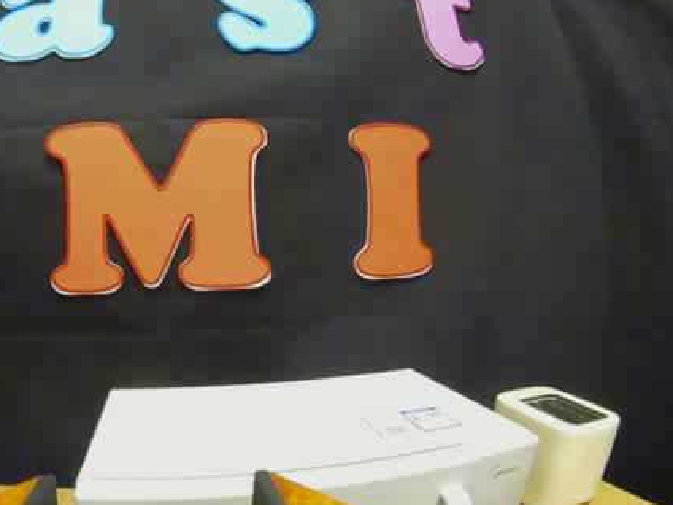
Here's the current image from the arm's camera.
At what distance from the camera does the spot at pixel (254, 213) appear?
A) 374.0 cm
B) 176.5 cm
C) 83.3 cm
Answer: C)
Depth estimate for the spot at pixel (362, 410), please.
A) 110.0 cm
B) 23.7 cm
C) 51.1 cm
D) 11.0 cm
Answer: C)
Tell me how far into the scene the spot at pixel (515, 256) sits, measured from the camera.
A) 225.5 cm
B) 102.5 cm
C) 152.0 cm
D) 334.5 cm
Answer: B)
Camera distance of the spot at pixel (251, 415)?
A) 424.2 cm
B) 207.1 cm
C) 49.4 cm
D) 101.1 cm
Answer: C)
Is the spot at pixel (424, 180) at less than 200 cm from the camera?
A) No
B) Yes
Answer: B)
Would you say the spot at pixel (211, 474) is behind the spot at pixel (556, 231), depth-wise, from the camera's view?
A) No
B) Yes
Answer: A)
